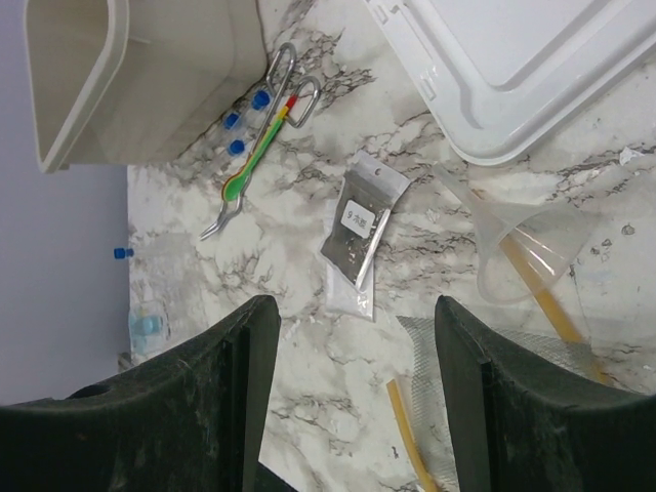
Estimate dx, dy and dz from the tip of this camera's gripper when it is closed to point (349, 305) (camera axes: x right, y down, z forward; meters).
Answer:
(0.009, 0.029, 0.214)

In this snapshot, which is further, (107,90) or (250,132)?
(250,132)

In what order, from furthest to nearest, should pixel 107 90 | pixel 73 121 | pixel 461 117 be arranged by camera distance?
pixel 73 121, pixel 107 90, pixel 461 117

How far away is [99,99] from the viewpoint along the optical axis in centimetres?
38.4

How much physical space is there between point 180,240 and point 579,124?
1.662ft

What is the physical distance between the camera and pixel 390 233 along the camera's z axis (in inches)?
12.95

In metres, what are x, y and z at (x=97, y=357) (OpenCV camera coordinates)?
(-0.392, 0.191, 0.797)

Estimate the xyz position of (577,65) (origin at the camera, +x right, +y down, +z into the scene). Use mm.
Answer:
(124, -90, 209)

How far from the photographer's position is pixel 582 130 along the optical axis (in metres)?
0.223

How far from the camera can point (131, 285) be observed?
767mm

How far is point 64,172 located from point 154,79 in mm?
445

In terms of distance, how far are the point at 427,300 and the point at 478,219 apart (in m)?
0.068

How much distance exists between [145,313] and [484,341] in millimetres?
701

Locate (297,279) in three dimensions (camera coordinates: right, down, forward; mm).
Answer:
(-27, 31, 417)

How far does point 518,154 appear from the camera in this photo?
241 millimetres

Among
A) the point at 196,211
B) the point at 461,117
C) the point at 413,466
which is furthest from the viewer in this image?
the point at 196,211

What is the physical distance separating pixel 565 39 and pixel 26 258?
0.776 meters

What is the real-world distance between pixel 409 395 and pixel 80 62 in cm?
56.7

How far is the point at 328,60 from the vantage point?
372 mm

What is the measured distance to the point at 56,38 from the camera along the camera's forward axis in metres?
0.569

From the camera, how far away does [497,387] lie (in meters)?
0.073

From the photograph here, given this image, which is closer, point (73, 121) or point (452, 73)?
point (452, 73)

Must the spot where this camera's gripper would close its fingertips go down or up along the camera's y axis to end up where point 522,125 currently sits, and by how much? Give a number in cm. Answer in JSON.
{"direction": "up", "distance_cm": 8.5}

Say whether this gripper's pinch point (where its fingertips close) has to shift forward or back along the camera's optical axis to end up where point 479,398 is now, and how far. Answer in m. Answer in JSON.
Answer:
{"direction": "back", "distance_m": 0.066}

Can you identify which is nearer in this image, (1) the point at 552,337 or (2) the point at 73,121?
(1) the point at 552,337

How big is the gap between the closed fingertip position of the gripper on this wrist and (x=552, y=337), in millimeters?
152

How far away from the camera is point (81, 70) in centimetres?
58.4
